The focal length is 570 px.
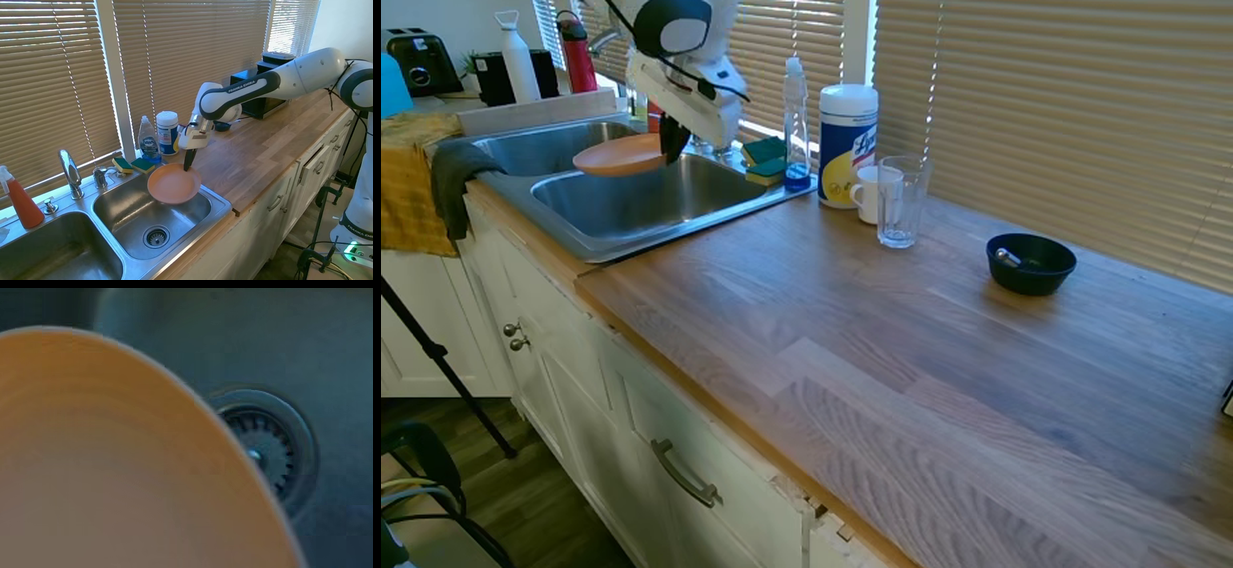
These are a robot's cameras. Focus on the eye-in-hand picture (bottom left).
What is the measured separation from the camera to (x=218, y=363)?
486 millimetres

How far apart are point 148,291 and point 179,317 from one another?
4.2 centimetres

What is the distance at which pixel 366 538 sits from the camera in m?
0.425

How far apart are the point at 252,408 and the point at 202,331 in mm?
85

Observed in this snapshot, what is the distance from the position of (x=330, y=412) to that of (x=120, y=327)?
0.210m

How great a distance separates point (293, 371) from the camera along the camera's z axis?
0.459 metres

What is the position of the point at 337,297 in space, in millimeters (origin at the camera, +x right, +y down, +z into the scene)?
(119, -104, 453)

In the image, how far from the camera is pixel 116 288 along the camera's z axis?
535mm

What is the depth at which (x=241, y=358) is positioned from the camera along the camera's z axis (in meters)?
0.478

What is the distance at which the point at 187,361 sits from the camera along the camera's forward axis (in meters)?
0.499

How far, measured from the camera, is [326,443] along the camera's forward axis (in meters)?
0.443

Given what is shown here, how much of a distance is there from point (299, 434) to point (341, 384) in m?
0.051

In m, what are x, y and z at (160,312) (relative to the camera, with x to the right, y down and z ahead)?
(-0.024, -0.106, 0.516)

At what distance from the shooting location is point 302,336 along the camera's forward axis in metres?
0.460

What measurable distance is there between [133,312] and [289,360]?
0.515 feet

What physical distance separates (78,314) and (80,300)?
0.012m

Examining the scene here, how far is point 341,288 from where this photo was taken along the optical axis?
1.483ft

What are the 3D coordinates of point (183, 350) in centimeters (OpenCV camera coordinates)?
(-0.3, -6.9, 50.2)
